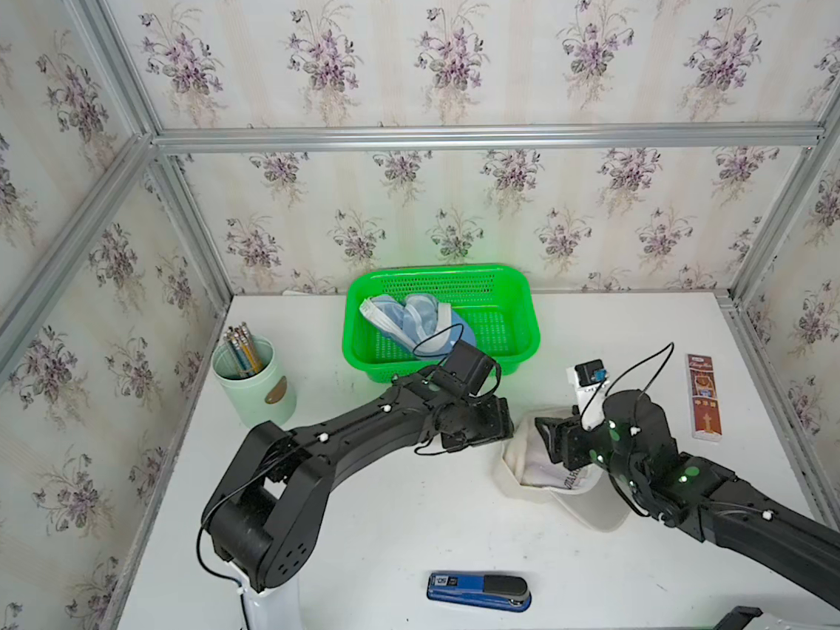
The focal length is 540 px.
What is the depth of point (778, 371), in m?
1.16
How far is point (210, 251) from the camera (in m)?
1.14
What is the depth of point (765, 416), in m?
1.03
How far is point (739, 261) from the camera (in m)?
1.22
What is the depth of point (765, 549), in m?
0.52
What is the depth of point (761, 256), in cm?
117.8
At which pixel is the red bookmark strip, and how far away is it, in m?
(705, 410), 1.022 m
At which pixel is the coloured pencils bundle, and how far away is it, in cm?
(245, 353), 92.2 cm
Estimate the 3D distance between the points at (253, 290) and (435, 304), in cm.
43.6
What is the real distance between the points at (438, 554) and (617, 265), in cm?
73.8
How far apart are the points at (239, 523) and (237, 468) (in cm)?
5.0
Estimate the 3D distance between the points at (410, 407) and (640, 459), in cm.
27.6
